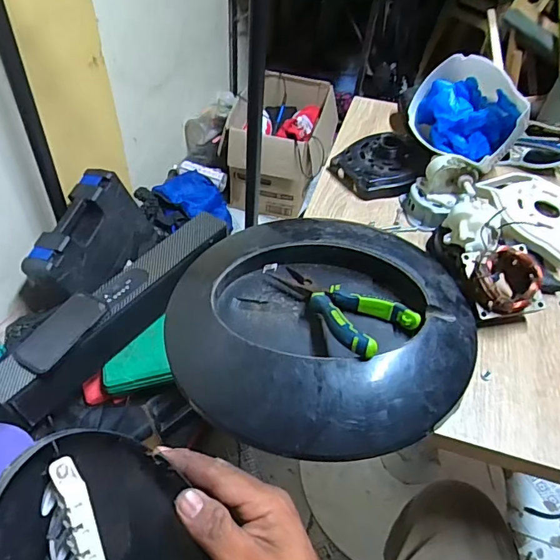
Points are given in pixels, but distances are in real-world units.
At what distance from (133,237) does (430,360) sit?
989mm

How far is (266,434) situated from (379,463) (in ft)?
2.429

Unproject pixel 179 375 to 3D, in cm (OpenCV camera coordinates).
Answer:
(-9.5, 9.0, 44.1)

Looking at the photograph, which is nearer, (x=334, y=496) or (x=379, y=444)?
(x=379, y=444)

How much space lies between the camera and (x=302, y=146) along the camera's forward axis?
1455 mm

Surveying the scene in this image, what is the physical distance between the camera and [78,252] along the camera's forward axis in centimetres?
107.8

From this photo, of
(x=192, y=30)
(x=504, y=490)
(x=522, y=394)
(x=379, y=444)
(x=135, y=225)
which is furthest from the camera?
(x=192, y=30)

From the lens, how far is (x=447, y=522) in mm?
550

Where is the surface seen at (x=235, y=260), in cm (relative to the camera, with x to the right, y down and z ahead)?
(-4.8, -2.1, 50.6)

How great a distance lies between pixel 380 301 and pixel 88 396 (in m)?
0.736

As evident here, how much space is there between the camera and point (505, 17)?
1.836m

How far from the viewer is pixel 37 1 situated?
897 millimetres

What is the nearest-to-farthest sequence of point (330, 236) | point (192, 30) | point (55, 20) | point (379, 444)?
point (379, 444)
point (330, 236)
point (55, 20)
point (192, 30)

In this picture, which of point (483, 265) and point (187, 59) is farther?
point (187, 59)

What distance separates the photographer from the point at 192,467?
32.0cm

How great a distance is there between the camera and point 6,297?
3.632 feet

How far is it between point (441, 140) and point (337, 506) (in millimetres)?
820

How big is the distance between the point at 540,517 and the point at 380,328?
0.935m

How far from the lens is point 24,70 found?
35.41 inches

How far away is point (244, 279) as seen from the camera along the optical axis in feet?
1.694

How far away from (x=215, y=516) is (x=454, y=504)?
395mm

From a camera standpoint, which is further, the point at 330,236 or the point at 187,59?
the point at 187,59

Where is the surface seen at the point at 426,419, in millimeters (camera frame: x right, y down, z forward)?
(127, 120, 404)
